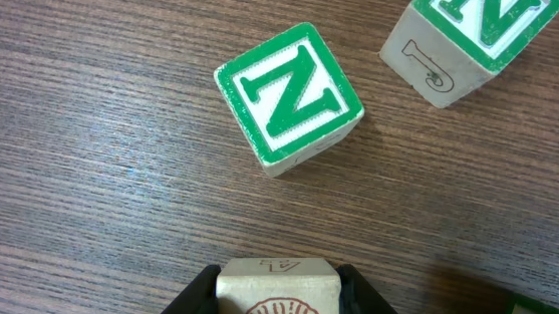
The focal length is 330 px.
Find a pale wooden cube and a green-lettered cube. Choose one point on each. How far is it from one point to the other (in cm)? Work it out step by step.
Pale wooden cube: pixel (277, 293), depth ~ 7.5 cm
Green-lettered cube: pixel (284, 85), depth ~ 8.3 cm
Gap across the image ~ 5.0 cm
Depth gap = 8.3 - 7.5 = 0.8 cm
Total distance = sqrt(gap across the image**2 + depth gap**2) = sqrt(5.0**2 + 0.8**2) = 5.1 cm
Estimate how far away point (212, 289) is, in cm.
7.9
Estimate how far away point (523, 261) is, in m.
0.11
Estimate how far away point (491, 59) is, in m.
0.08
